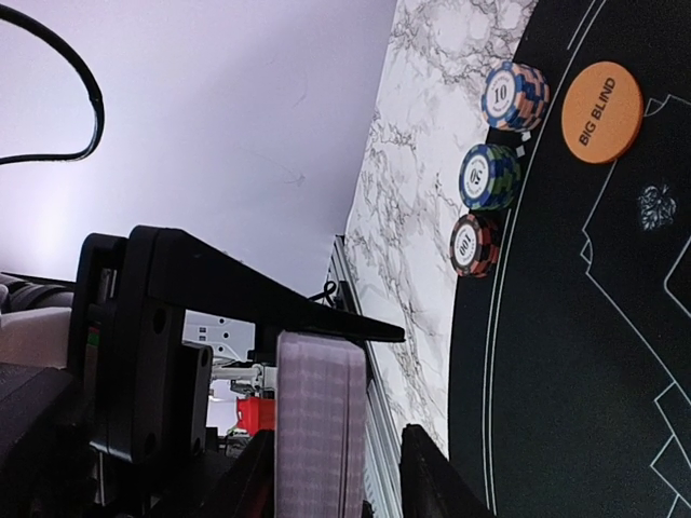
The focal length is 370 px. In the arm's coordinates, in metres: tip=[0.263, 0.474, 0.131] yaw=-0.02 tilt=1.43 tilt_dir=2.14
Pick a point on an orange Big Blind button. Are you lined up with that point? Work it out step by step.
Orange Big Blind button: at (603, 103)
Going straight down, the gripper lands at: (607, 409)
Offset right in the picture ≈ 0.058 m
Offset up in the picture ≈ 0.120 m
Picture right, in the arm's axes = (cos(yaw), sin(yaw)) = (cos(-0.02), sin(-0.02)) = (1.000, -0.020)
Picture up, in the arm's axes = (-sin(yaw), cos(yaw)) = (0.020, 1.000)
Move = offset right · picture right + offset up · picture up = 0.058 · (1.000, -0.020) + 0.120 · (0.020, 1.000) = (0.060, 0.119) m
Target = tip + move = (0.263, 0.474) + (0.060, 0.119) = (0.323, 0.593) m
Length of the move = √(0.060² + 0.119²) = 0.133 m
Lined up (within 0.02 m)? 0.133 ≥ 0.02, so no
